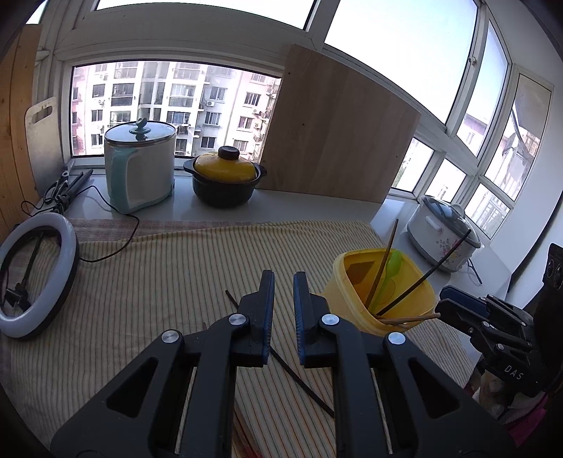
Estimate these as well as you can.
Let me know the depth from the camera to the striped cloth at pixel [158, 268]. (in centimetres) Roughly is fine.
30 cm

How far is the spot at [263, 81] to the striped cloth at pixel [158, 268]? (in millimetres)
534 mm

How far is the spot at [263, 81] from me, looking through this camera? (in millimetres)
516 mm

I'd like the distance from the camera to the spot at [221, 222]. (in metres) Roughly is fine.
0.45 m

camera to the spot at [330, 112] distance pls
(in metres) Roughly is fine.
0.54 m

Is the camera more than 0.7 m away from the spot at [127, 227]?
No

